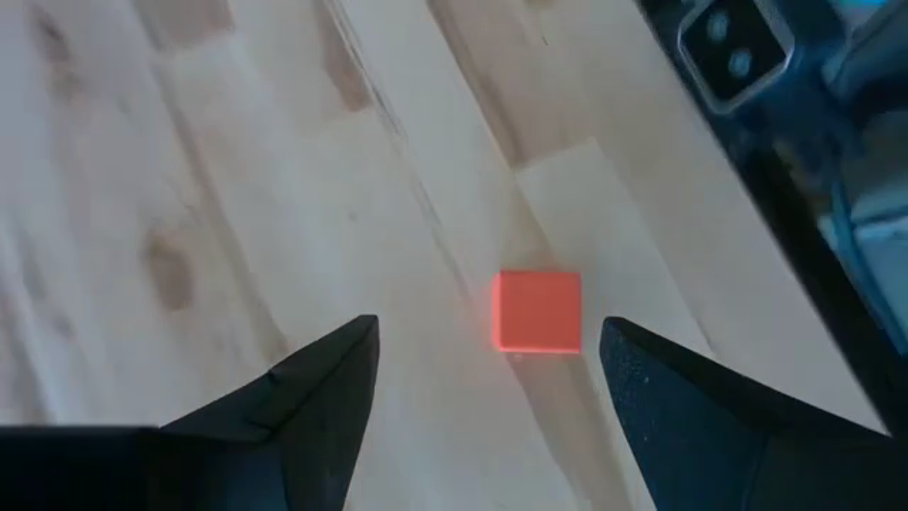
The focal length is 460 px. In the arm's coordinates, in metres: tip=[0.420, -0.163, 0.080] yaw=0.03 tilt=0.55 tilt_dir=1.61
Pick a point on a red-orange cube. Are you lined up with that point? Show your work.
Red-orange cube: pixel (539, 311)
Spot straight below the gripper: (483, 346)
Offset right in the picture ≈ 0.019 m
Offset up in the picture ≈ 0.012 m
Picture right, in the arm's axes = (cos(yaw), sin(yaw)) = (cos(0.03), sin(0.03)) = (1.000, 0.030)
Picture up, in the arm's axes = (-sin(yaw), cos(yaw)) = (-0.030, 1.000)
Move = offset right × picture right + offset up × picture up = 0.019 × (1.000, 0.030) + 0.012 × (-0.030, 1.000) = (0.019, 0.013) m
New position = tip + move = (0.420, -0.163) + (0.019, 0.013) = (0.439, -0.150) m
Distance to move = √(0.019² + 0.013²) = 0.023 m
Lined up (within 0.02 m)? 0.023 ≥ 0.02, so no
